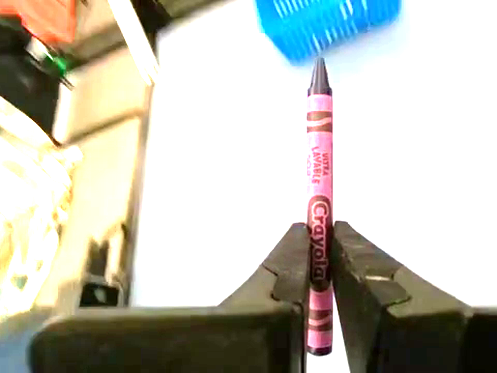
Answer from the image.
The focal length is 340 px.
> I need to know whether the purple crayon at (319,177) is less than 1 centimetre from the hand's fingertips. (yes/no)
no
